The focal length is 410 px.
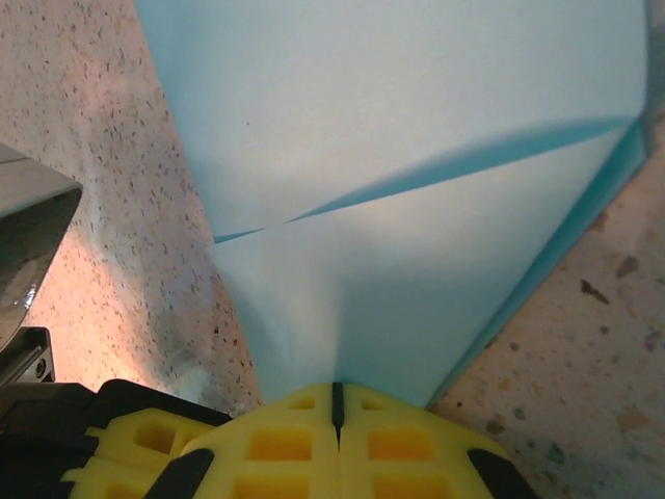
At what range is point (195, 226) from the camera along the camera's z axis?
118mm

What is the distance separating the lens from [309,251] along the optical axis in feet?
0.296

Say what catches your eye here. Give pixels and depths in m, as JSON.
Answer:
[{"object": "sheet", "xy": [416, 301], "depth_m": 0.076}]

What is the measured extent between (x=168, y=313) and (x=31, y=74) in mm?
122

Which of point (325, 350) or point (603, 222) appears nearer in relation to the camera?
point (603, 222)

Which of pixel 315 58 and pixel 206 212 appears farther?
pixel 206 212

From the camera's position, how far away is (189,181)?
0.374 ft

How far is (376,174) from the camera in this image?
7.5 centimetres

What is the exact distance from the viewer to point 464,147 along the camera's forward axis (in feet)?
0.207

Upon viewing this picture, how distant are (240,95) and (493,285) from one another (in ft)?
0.222

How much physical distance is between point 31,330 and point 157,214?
0.182ft

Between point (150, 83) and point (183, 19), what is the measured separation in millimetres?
24

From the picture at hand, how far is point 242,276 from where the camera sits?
0.108 metres

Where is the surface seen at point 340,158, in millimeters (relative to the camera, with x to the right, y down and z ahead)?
(1, -18, 79)

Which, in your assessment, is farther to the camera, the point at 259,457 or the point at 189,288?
the point at 189,288

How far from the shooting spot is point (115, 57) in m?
0.123

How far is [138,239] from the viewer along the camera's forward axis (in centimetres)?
14.3

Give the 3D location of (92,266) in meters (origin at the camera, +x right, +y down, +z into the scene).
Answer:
(-0.107, 0.006, 0.179)
